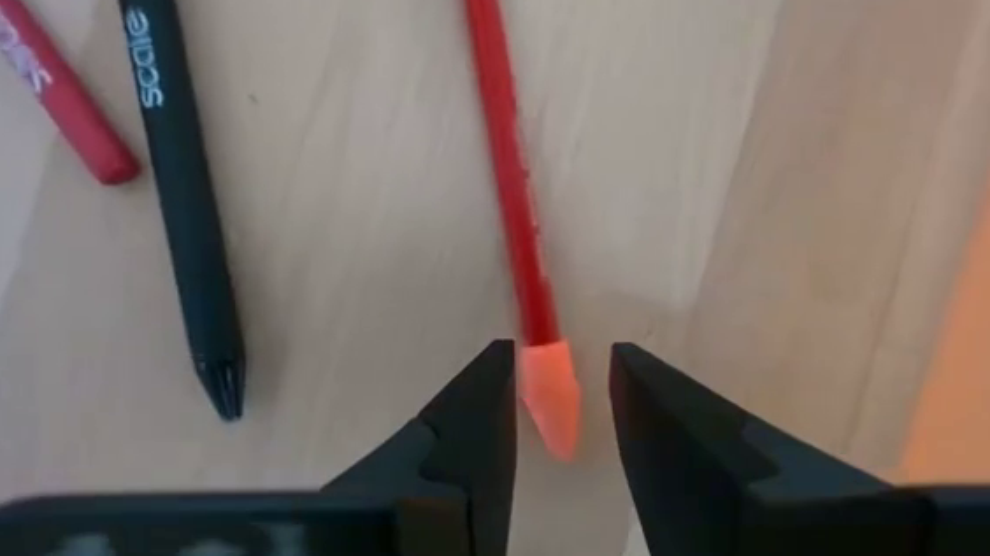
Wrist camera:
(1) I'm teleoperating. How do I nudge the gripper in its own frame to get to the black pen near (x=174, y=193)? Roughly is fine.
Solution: left by 78 mm / up by 31 mm / forward by 15 mm
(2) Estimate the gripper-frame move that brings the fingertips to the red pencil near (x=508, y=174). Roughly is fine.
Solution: left by 12 mm / up by 32 mm / forward by 28 mm
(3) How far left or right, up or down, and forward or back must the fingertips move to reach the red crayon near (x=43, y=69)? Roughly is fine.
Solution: left by 105 mm / up by 54 mm / forward by 23 mm
